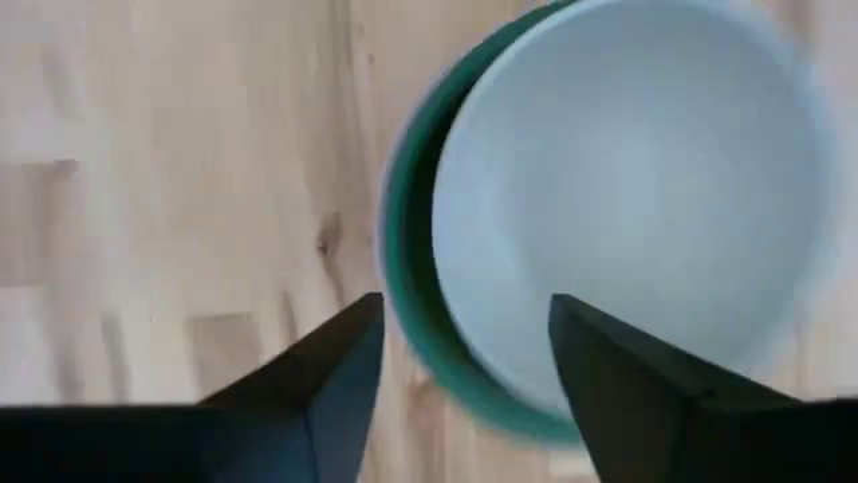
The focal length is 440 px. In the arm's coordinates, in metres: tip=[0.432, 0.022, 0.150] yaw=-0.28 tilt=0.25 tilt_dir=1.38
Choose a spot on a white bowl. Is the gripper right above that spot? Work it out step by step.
White bowl: at (692, 213)
Where the gripper would land: (452, 243)
Offset right in the picture ≈ 0.097 m
Offset up in the picture ≈ 0.022 m
Picture right, in the arm's axes = (cos(yaw), sin(yaw)) = (cos(-0.28), sin(-0.28)) = (0.961, -0.276)
Picture up, in the arm's axes = (-sin(yaw), cos(yaw)) = (0.276, 0.961)
Move = offset right × picture right + offset up × picture up = 0.097 × (0.961, -0.276) + 0.022 × (0.276, 0.961) = (0.099, -0.006) m
New position = tip + move = (0.432, 0.022) + (0.099, -0.006) = (0.531, 0.016) m
Length of the move = √(0.099² + (-0.006)²) = 0.099 m
Lined up (within 0.02 m)? 0.099 ≥ 0.02, so no
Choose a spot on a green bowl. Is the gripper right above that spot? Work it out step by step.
Green bowl: at (406, 260)
Where the gripper would land: (452, 243)
Offset right in the picture ≈ -0.021 m
Offset up in the picture ≈ 0.004 m
Picture right, in the arm's axes = (cos(yaw), sin(yaw)) = (cos(-0.28), sin(-0.28)) = (0.961, -0.276)
Picture up, in the arm's axes = (-sin(yaw), cos(yaw)) = (0.276, 0.961)
Move = offset right × picture right + offset up × picture up = -0.021 × (0.961, -0.276) + 0.004 × (0.276, 0.961) = (-0.019, 0.010) m
New position = tip + move = (0.432, 0.022) + (-0.019, 0.010) = (0.413, 0.032) m
Length of the move = √((-0.019)² + 0.010²) = 0.021 m
Lined up (within 0.02 m)? 0.021 ≥ 0.02, so no
